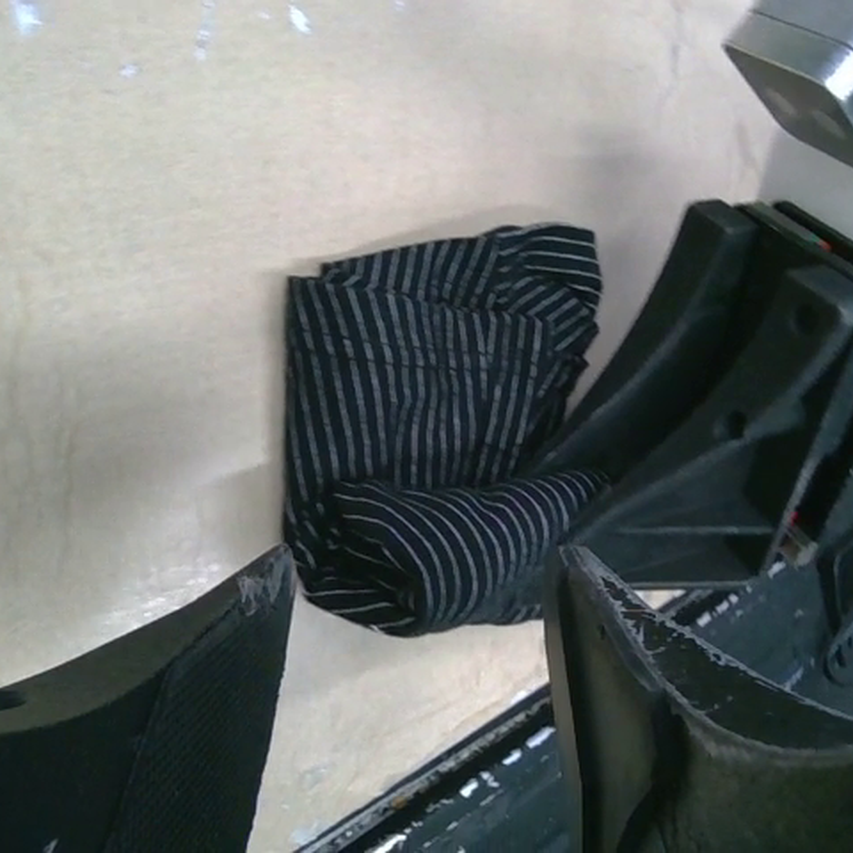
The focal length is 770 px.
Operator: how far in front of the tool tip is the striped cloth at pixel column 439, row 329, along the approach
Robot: around 101 mm
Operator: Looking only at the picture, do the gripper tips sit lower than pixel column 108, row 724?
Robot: no
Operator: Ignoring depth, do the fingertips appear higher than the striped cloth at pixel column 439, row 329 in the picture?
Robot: no
